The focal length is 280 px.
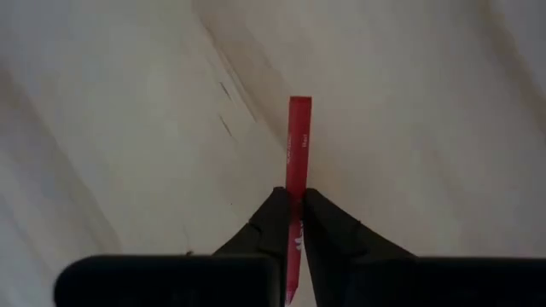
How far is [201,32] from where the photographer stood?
0.16m

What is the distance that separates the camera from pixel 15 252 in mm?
168

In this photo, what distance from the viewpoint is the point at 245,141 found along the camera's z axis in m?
0.16

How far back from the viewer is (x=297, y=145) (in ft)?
0.33

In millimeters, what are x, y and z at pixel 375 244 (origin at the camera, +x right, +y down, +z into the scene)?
(23, 20, 64)

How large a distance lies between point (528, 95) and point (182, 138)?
0.20 metres

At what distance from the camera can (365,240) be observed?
0.07 meters

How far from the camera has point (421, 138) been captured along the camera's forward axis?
15.8 cm

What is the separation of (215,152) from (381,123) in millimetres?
97

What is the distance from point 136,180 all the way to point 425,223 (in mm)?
172

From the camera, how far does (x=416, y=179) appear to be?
15.9 cm

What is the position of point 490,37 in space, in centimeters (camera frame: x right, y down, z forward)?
(12.1, -6.6, 15.3)

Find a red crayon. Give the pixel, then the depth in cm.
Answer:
[297,149], 10.2 cm

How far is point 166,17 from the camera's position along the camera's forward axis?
157 millimetres

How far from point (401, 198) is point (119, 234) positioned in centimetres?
16.9
